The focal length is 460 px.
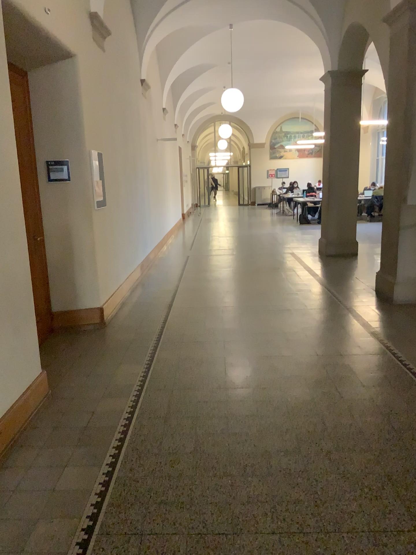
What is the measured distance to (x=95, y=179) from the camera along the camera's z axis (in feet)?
15.6

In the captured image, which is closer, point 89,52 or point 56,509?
point 56,509

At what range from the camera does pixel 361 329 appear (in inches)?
176

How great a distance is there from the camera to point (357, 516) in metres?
2.09

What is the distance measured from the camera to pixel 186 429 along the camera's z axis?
2838 millimetres

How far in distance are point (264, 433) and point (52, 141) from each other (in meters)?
3.38

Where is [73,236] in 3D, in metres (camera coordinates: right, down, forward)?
(-1.36, -0.36, 4.70)

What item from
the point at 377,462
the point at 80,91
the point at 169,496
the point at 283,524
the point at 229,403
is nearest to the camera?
the point at 283,524

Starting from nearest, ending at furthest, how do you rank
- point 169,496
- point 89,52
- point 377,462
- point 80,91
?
point 169,496
point 377,462
point 80,91
point 89,52

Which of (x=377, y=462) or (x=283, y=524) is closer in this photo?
(x=283, y=524)

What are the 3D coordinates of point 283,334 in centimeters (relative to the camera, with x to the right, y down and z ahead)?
(74, 61, 447)

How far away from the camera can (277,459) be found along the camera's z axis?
2.51 meters

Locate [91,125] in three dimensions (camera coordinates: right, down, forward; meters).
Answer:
(-1.20, -1.51, 4.77)

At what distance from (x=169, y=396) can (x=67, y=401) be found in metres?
0.71

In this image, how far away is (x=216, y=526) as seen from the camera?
6.77 ft

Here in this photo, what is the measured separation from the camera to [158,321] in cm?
492

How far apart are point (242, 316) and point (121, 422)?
7.54 feet

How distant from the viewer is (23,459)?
257 centimetres

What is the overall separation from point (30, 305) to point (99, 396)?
32.3 inches

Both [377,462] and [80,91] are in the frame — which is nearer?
[377,462]

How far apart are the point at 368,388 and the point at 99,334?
2587mm

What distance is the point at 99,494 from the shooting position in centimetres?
228

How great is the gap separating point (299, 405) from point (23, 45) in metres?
3.40
